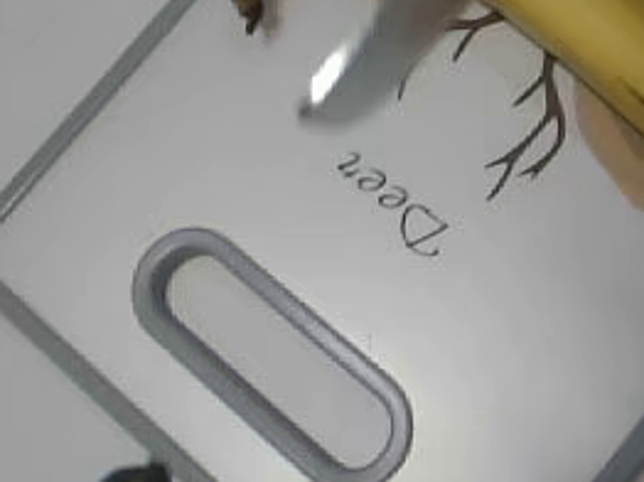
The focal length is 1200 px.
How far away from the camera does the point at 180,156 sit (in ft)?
1.394

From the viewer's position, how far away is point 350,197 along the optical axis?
407 mm

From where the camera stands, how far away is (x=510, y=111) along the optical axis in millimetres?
401

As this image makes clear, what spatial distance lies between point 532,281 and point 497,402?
4.0 centimetres

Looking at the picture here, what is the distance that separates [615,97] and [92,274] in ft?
0.614

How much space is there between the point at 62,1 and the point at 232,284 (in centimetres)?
12.9

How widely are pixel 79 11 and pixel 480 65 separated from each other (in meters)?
0.152

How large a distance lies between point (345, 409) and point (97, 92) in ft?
0.479

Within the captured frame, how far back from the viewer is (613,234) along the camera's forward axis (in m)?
0.384

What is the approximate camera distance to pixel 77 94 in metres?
0.444

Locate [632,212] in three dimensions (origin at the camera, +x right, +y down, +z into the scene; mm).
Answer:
(100, -9, 384)

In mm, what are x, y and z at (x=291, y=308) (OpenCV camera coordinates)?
(-10, 23, 403)

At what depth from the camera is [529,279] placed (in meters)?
0.387

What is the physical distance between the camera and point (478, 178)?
398mm

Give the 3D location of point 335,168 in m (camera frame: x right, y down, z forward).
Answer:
(0.005, -0.025, 0.411)

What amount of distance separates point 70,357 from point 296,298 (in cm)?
8.1

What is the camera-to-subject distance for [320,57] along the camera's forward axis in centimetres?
42.2

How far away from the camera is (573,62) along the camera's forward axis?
380 mm
